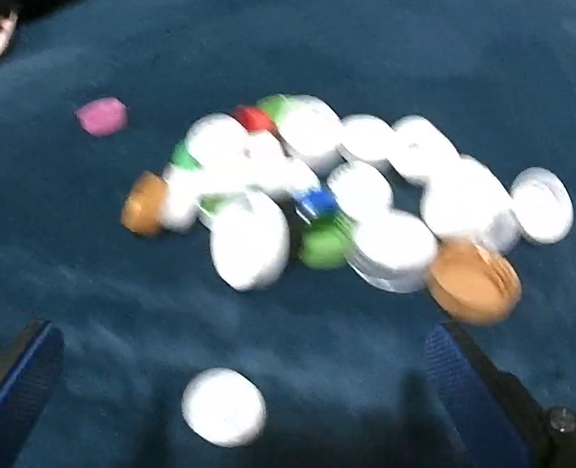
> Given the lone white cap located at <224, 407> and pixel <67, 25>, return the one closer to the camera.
lone white cap located at <224, 407>
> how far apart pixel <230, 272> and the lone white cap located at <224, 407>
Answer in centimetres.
5.8
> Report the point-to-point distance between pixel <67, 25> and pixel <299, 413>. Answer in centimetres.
46.6
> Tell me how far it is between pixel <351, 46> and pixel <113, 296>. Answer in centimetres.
24.2
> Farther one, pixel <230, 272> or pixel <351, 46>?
pixel <351, 46>
